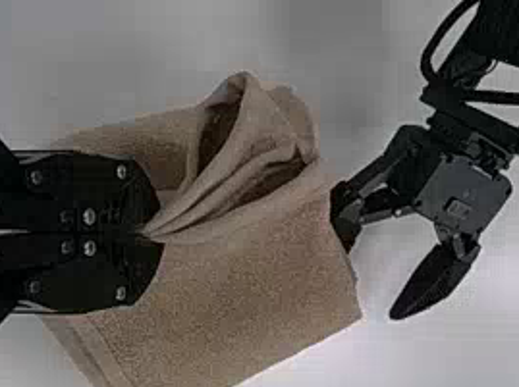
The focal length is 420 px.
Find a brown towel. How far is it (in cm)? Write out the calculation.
Location: (145, 357)
Edges: (140, 120), (238, 382)
Size in pixels = √((238 - 140)² + (382 - 120)²) = 280 px
Actual size ≈ 18.6 cm
Depth = focal length · actual size / size in pixels = 420 · 18.6 / 280 = 27.9 cm
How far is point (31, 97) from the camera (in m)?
0.229
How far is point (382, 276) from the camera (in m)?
0.418
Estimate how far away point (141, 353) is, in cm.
25.4
